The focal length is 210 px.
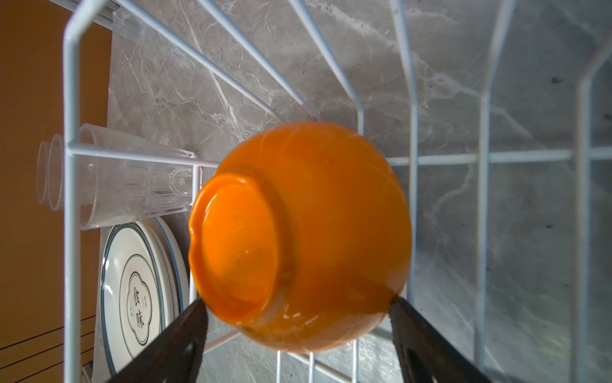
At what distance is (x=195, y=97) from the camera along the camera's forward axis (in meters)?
0.249

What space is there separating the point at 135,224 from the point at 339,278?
25.5cm

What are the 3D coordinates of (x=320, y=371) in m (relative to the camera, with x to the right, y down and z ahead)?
(0.015, 0.122, 0.151)

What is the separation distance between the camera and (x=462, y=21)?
0.109 m

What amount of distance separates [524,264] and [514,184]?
3.3 cm

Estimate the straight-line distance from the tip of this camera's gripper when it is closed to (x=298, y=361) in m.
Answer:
0.100

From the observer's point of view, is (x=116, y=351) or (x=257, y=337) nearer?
(x=257, y=337)

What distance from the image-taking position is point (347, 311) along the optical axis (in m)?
0.079

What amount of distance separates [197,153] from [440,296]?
247 mm

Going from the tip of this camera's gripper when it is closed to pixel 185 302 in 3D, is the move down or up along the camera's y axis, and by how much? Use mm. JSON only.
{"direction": "down", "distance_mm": 57}

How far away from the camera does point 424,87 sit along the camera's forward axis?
4.62 inches

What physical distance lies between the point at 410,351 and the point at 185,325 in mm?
83

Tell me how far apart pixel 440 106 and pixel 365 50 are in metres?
0.056

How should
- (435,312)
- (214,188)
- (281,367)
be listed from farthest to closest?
(281,367), (435,312), (214,188)

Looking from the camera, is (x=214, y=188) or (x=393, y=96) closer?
(x=214, y=188)

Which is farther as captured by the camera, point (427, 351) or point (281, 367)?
point (281, 367)

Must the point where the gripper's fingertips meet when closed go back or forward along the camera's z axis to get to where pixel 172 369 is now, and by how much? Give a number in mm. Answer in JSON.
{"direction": "back", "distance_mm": 24}

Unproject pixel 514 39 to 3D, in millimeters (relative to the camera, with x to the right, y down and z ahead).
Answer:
(99, -63, 99)

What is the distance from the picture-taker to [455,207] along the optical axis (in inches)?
4.32

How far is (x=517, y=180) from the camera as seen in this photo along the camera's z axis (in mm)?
97

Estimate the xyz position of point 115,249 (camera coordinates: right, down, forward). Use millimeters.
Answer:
(-244, 79, 285)

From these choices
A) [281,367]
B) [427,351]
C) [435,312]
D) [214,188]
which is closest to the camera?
[427,351]

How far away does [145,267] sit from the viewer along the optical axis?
0.251 metres

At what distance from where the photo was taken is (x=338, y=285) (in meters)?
0.076

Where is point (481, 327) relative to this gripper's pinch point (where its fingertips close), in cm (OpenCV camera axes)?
(8.9, 1.3, 0.8)

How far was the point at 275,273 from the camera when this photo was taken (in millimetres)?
73

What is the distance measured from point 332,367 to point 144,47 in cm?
44.9
